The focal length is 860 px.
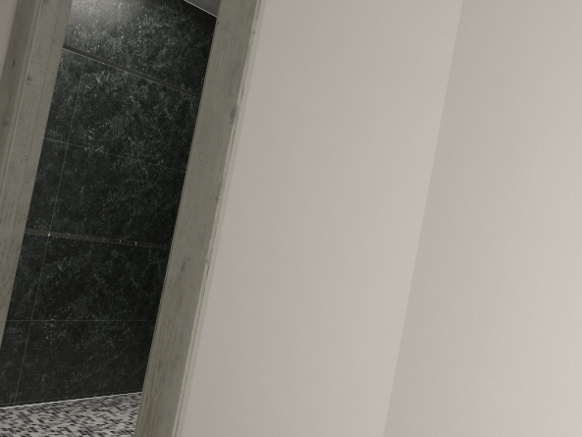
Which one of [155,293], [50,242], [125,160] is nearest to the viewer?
[50,242]

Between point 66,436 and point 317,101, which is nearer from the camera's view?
point 317,101

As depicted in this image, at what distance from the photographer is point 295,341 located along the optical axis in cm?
286

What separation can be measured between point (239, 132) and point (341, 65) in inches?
17.3

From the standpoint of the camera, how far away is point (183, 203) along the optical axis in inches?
126

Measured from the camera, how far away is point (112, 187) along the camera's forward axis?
6.00m

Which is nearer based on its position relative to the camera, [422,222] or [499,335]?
[499,335]

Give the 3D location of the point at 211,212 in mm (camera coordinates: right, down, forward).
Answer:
(-267, -21, 3090)

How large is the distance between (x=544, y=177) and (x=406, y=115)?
0.53 meters

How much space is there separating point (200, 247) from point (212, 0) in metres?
3.54

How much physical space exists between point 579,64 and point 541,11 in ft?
0.73

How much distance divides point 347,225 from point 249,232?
376 mm

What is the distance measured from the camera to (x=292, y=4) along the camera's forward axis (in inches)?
119

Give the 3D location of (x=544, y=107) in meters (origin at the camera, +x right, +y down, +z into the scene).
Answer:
(0.73, -0.33, 2.43)

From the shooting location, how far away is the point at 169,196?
6469 mm

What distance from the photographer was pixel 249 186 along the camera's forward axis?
302cm

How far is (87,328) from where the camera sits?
6026mm

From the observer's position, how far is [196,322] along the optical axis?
3.07m

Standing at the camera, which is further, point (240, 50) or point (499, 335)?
point (240, 50)

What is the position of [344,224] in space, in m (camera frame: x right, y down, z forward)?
(0.18, 0.02, 2.81)

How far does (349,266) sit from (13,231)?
186 centimetres

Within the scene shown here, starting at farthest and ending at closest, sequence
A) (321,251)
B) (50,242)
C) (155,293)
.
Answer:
(155,293) → (50,242) → (321,251)

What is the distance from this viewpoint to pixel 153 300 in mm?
6504
